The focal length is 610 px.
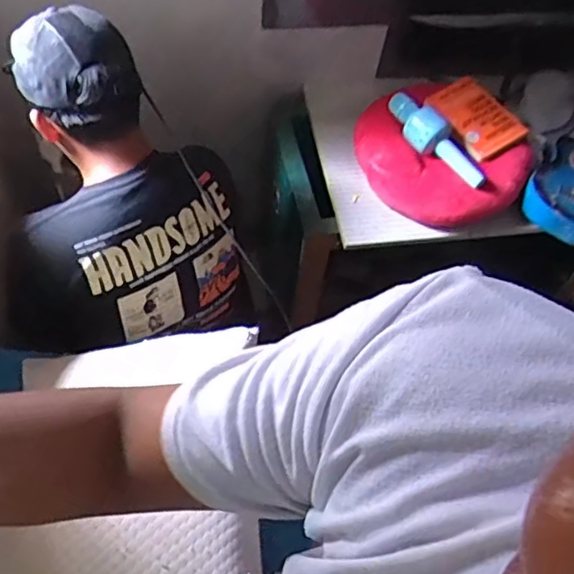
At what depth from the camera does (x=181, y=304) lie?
111.1 centimetres

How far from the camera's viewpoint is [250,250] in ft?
4.560

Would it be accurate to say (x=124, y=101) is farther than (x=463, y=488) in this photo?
Yes

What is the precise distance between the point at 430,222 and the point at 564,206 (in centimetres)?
25.8

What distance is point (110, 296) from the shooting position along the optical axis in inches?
40.32

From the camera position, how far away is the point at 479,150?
1.233 m

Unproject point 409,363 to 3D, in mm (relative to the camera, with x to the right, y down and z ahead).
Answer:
(52, 33, 257)

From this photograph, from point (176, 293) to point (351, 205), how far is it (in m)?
0.406

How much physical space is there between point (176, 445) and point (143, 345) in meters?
0.619

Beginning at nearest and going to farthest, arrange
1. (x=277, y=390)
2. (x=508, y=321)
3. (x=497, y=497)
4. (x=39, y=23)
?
(x=497, y=497) < (x=508, y=321) < (x=277, y=390) < (x=39, y=23)

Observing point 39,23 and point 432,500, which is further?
point 39,23

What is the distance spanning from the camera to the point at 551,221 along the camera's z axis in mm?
1190

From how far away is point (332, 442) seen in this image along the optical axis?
271 mm

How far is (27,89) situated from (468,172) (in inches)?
32.04

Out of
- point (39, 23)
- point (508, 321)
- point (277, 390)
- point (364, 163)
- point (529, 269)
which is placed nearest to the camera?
point (508, 321)

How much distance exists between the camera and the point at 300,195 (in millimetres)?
1331

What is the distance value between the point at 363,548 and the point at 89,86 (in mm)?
844

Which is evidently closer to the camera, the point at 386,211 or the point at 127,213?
the point at 127,213

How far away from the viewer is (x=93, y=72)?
902 millimetres

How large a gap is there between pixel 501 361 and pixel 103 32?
878 millimetres

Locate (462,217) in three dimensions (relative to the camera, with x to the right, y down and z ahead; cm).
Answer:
(35.4, -14.1, 122.3)

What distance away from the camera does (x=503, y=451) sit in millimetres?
229

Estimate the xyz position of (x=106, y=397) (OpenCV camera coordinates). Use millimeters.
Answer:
(-125, 76, 419)
